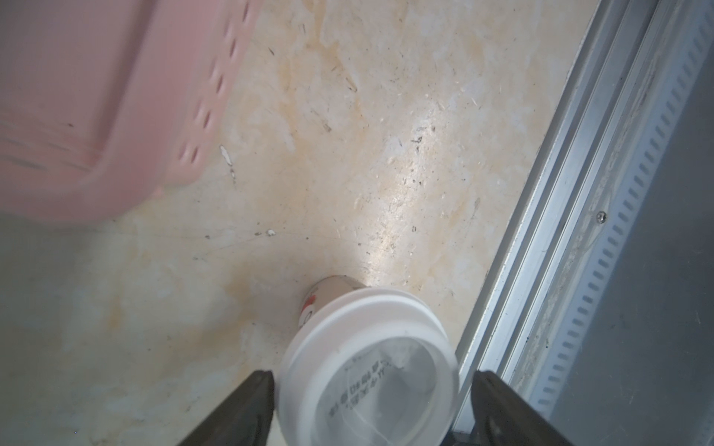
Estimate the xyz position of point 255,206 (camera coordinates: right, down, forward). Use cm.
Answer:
(-5.9, -1.3, 13.5)

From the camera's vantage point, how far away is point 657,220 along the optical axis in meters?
0.241

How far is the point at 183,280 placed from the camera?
0.130 m

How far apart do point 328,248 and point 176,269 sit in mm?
79

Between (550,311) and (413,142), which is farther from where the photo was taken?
(550,311)

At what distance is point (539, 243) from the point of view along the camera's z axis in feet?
0.673

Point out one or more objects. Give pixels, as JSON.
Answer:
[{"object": "yogurt cup", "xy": [371, 367]}]

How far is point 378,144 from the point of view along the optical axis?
152 mm

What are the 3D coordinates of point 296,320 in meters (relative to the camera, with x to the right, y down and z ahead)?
(-0.041, 0.050, 0.152)

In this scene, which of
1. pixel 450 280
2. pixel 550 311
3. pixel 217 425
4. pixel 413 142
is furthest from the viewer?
pixel 550 311

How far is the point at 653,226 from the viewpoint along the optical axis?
241mm

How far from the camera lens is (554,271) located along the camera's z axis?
21.3cm

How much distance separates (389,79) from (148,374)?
202 mm

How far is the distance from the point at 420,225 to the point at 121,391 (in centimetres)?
18.8

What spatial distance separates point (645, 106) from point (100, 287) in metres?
0.397

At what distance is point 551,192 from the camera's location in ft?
0.658

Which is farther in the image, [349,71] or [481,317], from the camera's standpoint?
[481,317]

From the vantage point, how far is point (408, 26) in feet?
0.480
